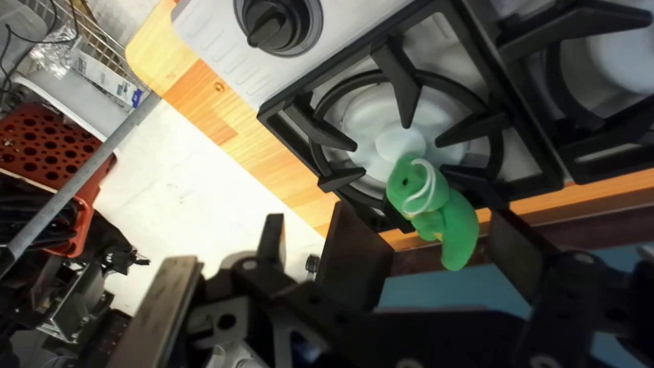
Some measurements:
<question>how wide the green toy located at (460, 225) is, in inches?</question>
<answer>About 1.2 inches across.</answer>
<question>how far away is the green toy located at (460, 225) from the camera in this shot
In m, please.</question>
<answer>Approximately 0.210 metres.</answer>
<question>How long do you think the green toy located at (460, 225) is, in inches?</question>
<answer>It's 2.6 inches long.</answer>
